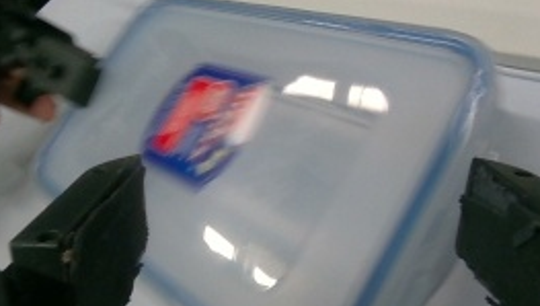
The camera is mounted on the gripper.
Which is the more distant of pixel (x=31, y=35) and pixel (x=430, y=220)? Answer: pixel (x=31, y=35)
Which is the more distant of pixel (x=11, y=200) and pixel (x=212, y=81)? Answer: pixel (x=11, y=200)
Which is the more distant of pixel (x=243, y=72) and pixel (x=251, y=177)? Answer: pixel (x=243, y=72)
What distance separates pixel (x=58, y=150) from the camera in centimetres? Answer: approximately 22.4 centimeters
